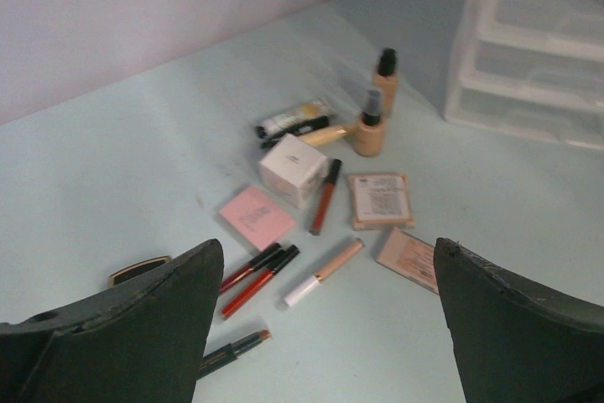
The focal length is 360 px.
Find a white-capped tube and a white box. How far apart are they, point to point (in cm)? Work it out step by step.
White-capped tube: at (310, 283), depth ≈ 37.1 cm
White box: at (294, 164), depth ≈ 40.5 cm
Difference in the image plane ≈ 12.8 cm
Depth difference = 40.5 − 37.1 = 3.4 cm
Distance = √(difference in the image plane² + depth difference²) = √(12.8² + 3.4²) = 13.2 cm
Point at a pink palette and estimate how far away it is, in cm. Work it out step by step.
Location: (254, 214)
Opposite edges: (242, 233), (272, 201)
Size in pixels = √((272 − 242)² + (233 − 201)²) = 44 px
Physical size ≈ 5.1 cm
Depth = focal length × physical size ÷ size in pixels = 360 × 5.1 ÷ 44 = 41.7 cm
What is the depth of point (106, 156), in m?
0.47
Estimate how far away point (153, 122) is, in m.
0.50
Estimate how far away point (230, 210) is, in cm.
41.7
